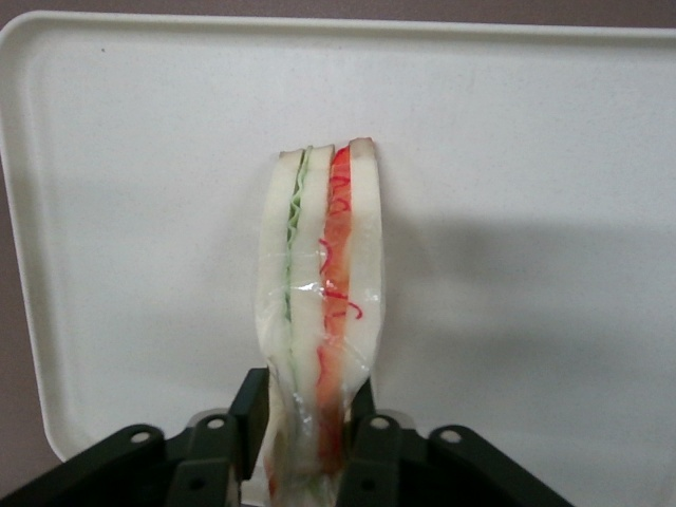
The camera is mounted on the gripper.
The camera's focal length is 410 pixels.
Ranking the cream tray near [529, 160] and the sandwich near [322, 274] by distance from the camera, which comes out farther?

The cream tray

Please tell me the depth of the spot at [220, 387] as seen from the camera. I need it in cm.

24.2 centimetres

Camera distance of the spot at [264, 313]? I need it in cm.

14.9 centimetres

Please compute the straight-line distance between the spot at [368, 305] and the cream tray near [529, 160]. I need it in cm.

10.8 centimetres

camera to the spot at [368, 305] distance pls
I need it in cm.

14.5 centimetres

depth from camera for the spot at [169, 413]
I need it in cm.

25.2 centimetres

